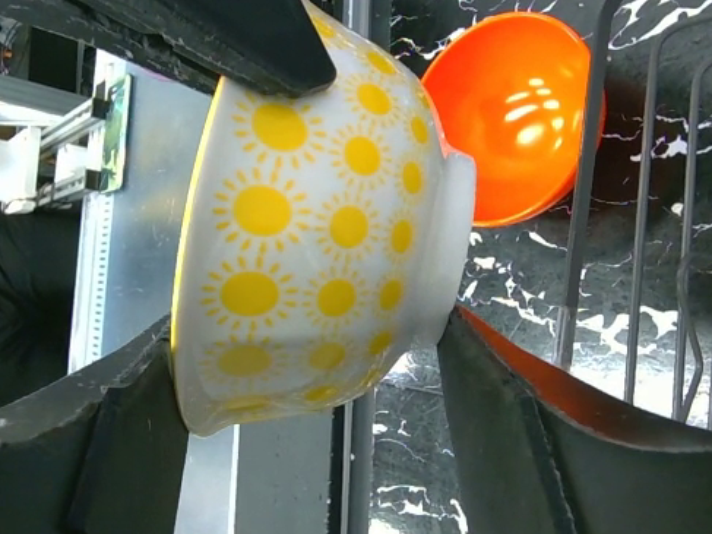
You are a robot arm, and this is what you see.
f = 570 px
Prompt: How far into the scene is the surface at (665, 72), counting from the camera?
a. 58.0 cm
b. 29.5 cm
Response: b.

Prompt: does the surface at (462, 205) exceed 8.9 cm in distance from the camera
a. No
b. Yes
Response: b.

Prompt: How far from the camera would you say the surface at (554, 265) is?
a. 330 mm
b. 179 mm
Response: a.

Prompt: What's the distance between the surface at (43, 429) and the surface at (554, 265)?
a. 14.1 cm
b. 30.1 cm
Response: b.

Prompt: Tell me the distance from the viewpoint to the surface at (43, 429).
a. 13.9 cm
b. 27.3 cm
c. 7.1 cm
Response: c.

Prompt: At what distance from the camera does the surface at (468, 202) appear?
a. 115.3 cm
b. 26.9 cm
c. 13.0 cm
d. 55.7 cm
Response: c.

